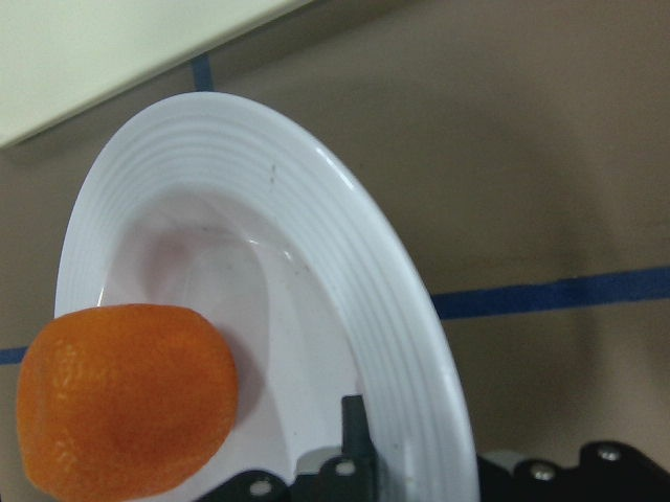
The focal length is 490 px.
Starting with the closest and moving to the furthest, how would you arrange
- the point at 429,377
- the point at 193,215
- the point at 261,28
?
the point at 429,377
the point at 193,215
the point at 261,28

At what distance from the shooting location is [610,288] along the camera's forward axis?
0.515 ft

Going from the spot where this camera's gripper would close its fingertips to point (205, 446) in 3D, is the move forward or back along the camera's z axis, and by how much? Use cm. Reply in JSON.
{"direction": "forward", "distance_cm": 2.0}

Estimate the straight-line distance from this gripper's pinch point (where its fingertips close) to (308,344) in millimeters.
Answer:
36

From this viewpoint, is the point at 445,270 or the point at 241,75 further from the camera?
the point at 241,75

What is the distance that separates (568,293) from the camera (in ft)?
0.534

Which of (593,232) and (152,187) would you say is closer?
(593,232)

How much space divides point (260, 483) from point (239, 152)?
0.289 feet

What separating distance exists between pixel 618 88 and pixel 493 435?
12.5 cm

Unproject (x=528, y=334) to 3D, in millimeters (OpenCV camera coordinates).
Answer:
(67, 29, 170)

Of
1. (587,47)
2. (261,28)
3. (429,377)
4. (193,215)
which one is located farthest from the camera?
(261,28)

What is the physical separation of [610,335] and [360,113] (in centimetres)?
11.8

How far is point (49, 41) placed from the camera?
261 millimetres

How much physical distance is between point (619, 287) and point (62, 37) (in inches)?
11.24

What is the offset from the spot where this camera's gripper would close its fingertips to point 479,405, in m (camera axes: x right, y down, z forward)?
(0.041, -0.001, 0.019)

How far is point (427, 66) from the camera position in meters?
0.175

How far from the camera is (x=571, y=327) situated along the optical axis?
0.536 ft

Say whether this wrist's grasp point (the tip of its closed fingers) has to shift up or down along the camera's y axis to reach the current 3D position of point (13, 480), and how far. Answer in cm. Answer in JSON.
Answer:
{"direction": "down", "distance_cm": 9.8}

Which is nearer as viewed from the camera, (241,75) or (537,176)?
(537,176)

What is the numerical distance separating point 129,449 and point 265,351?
2.23 inches

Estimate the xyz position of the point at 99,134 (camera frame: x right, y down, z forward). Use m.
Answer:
(-0.124, -0.061, 0.253)

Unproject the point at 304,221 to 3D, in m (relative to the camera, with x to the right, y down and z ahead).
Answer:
(-0.009, -0.008, 0.127)

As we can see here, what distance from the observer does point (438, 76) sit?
6.86 inches

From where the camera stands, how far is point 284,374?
0.188 metres

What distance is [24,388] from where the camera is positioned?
6.72 inches

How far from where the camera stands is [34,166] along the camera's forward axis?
281 mm
